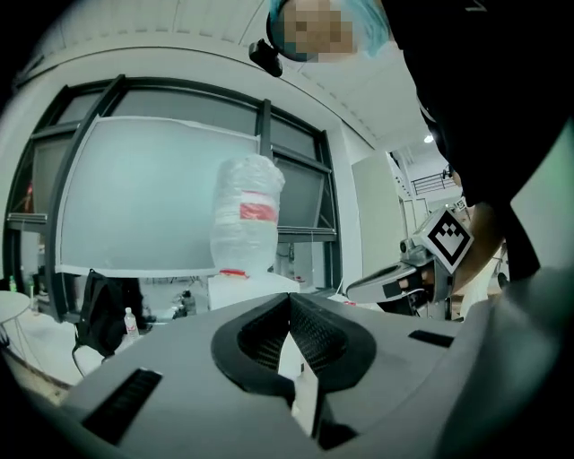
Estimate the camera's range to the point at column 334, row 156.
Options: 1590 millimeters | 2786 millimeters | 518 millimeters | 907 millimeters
1590 millimeters
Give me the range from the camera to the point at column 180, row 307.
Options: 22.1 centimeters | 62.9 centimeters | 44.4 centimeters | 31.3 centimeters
62.9 centimeters
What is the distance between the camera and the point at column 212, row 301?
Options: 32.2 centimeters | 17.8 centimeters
32.2 centimeters
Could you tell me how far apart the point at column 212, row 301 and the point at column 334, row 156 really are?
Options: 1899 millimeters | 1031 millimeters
1899 millimeters
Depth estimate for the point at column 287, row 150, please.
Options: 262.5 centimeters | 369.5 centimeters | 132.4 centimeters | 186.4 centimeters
132.4 centimeters
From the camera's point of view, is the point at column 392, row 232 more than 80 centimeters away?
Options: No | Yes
Yes
